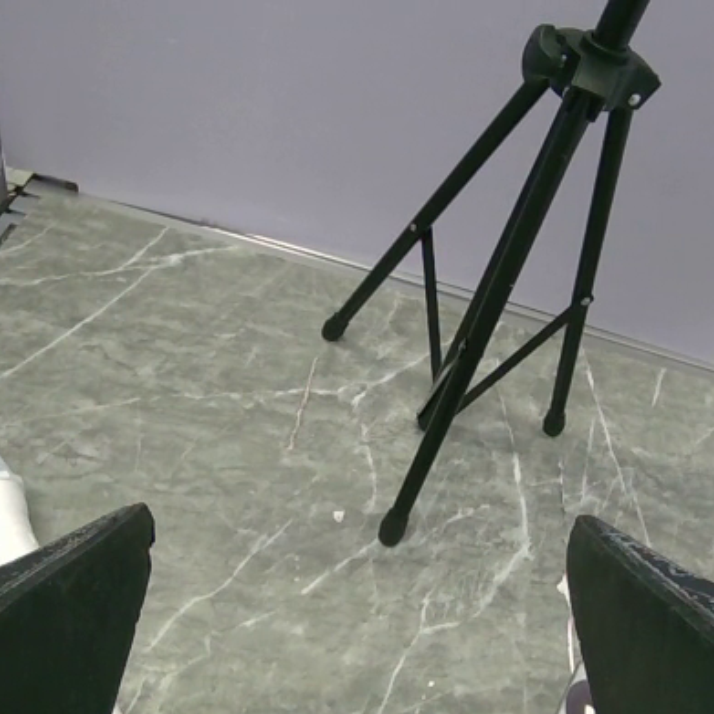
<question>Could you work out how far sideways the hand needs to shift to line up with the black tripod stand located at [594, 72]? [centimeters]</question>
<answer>Right 10.5 centimeters</answer>
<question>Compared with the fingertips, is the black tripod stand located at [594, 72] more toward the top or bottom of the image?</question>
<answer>Top</answer>
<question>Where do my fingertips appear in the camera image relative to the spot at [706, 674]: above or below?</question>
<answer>Above</answer>
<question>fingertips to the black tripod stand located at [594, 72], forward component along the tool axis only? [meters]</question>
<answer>0.284 meters</answer>
